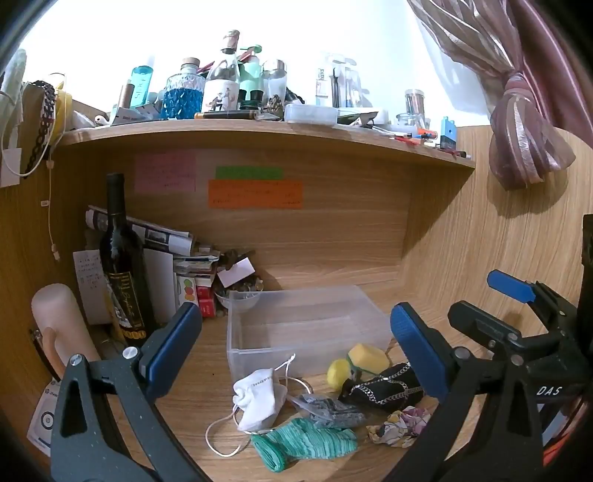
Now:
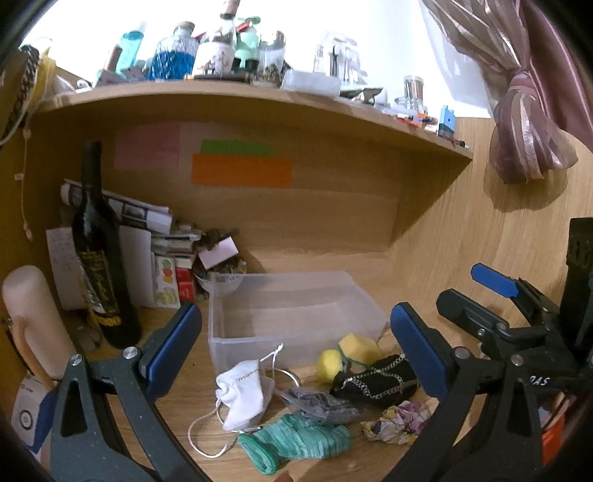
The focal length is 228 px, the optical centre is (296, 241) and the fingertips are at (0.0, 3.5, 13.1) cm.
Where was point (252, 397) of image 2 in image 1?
[265, 400]
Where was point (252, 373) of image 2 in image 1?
[266, 380]
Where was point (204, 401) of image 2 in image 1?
[222, 406]
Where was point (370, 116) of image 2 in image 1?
[369, 139]
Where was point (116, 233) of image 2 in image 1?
[140, 255]
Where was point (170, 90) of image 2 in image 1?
[182, 128]
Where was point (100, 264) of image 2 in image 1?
[127, 283]
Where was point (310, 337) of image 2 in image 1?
[322, 348]
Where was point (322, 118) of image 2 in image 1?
[324, 144]
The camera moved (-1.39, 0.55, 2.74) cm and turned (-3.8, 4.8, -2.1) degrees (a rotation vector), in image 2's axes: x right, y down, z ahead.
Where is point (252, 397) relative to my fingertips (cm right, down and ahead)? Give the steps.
Match in image 1: (265, 400)
Lens distortion: too large to triangulate
Depth ~ 18.0 cm
Right of the camera ~ -4.2 cm
Down from the camera ~ 15.0 cm
From the fingertips = (right, down, depth) - fingertips = (-4.2, 15.0, 18.0) - (0.0, 3.5, 13.1) = (-4.2, 11.5, 4.9) cm
If I closed now, would that point be between the fingertips? no
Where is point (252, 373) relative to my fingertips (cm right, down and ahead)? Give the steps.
Match in image 1: (266, 380)
Lens distortion: too large to triangulate
Depth ~ 20.5 cm
Right of the camera ~ -4.5 cm
Down from the camera ~ 13.7 cm
From the fingertips = (right, down, depth) - fingertips = (-4.5, 13.7, 20.5) - (0.0, 3.5, 13.1) = (-4.5, 10.2, 7.4) cm
If I closed now, would that point be between the fingertips? no
